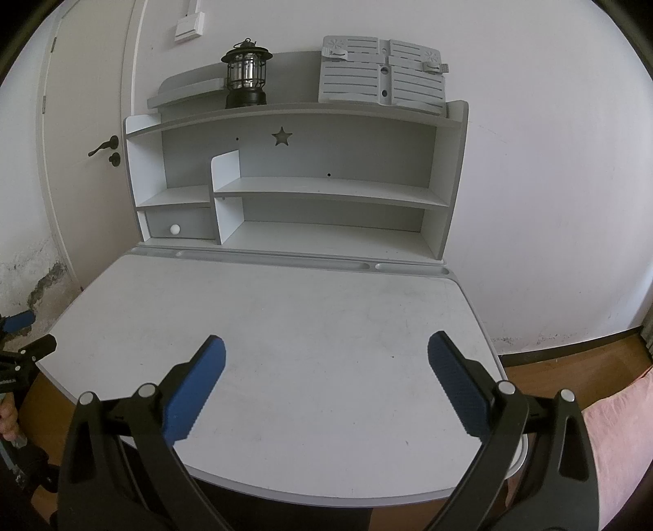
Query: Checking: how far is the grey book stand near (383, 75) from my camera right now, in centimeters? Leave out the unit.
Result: 39.1
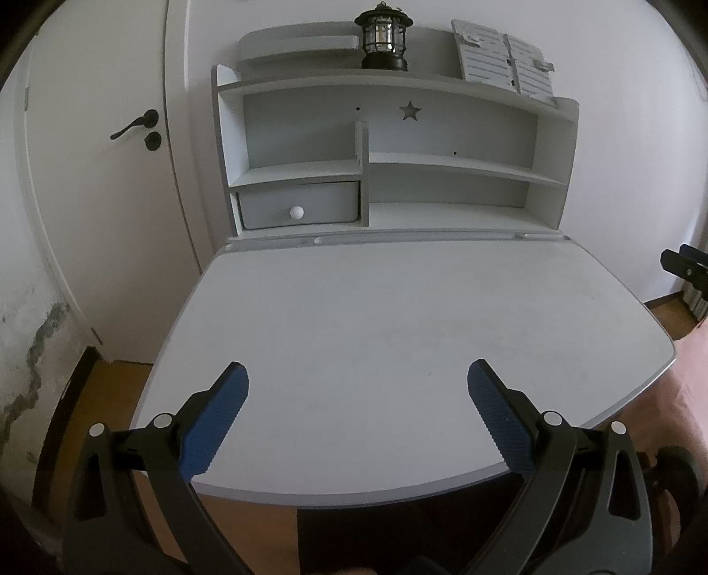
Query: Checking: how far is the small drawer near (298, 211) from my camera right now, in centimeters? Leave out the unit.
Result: 47.8
